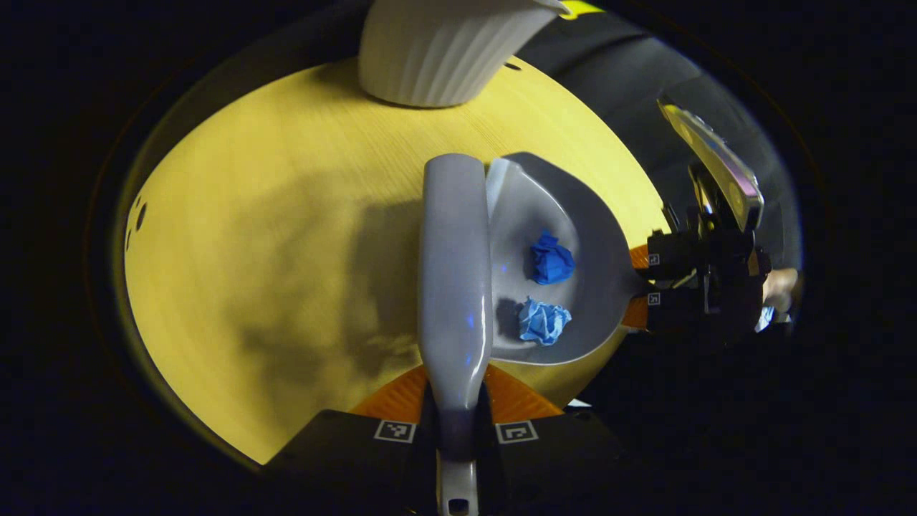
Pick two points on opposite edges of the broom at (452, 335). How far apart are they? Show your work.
True span ≈ 3.1 cm
Opposite edges: (419, 335), (490, 335)
Apparent span = 490 - 419 = 71 px
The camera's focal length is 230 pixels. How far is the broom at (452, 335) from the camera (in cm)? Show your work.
Distance from the camera = focal length * true span / apparent span = 230 * 3.1 / 71 = 10.0 cm
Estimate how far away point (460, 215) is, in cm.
11.0
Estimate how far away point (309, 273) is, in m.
0.168
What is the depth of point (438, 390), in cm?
8.9
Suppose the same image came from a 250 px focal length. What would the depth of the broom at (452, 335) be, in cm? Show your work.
Distance from the camera = focal length * true span / apparent span = 250 * 3.1 / 71 = 10.9 cm
